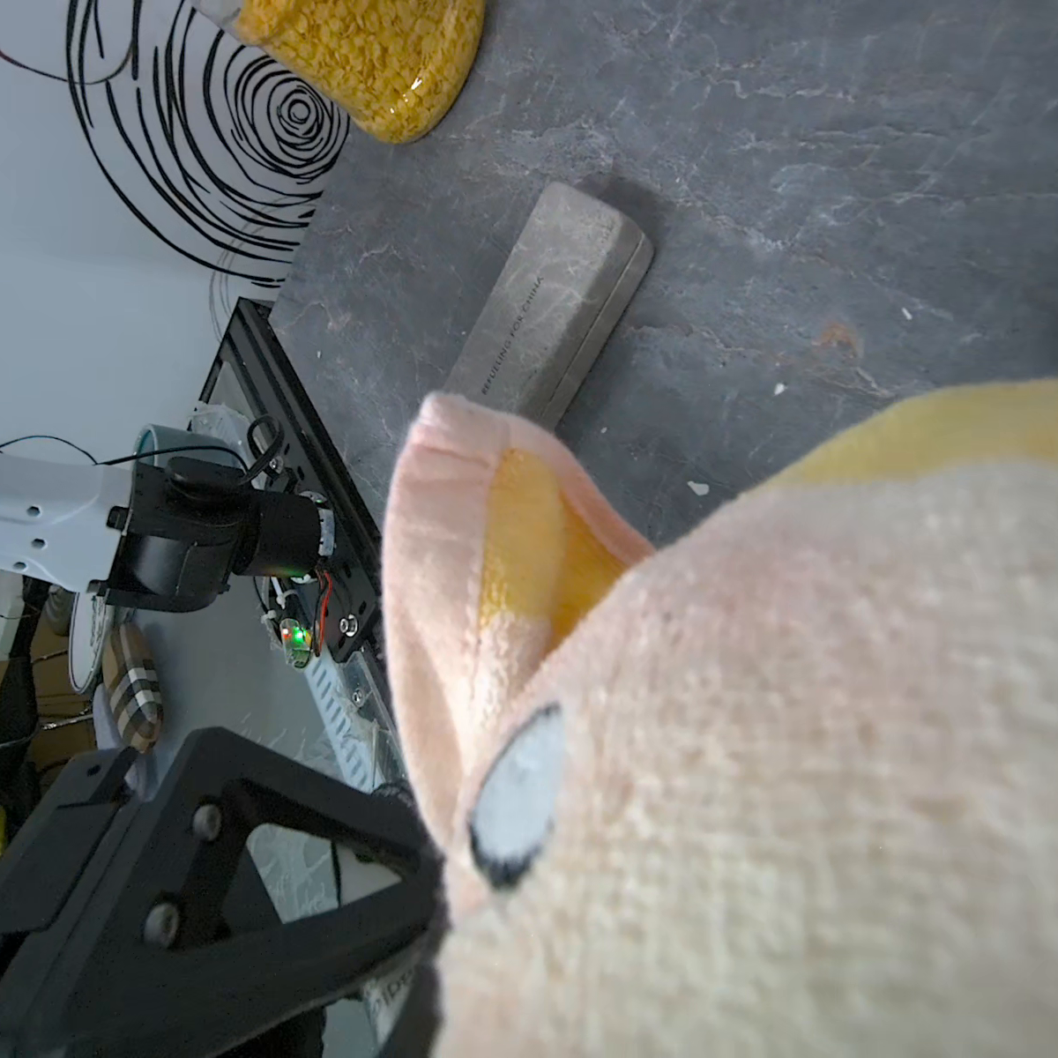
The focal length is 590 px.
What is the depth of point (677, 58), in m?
0.317
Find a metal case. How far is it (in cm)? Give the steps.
Location: (548, 303)
Edges: (494, 285), (604, 344)
Size in the image = √((604 - 494)² + (344 - 285)²) = 125 px
True size ≈ 7.3 cm
Depth = focal length × true size / size in the image = 590 × 7.3 / 125 = 34.5 cm
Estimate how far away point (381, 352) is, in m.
0.471
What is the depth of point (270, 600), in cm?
52.8
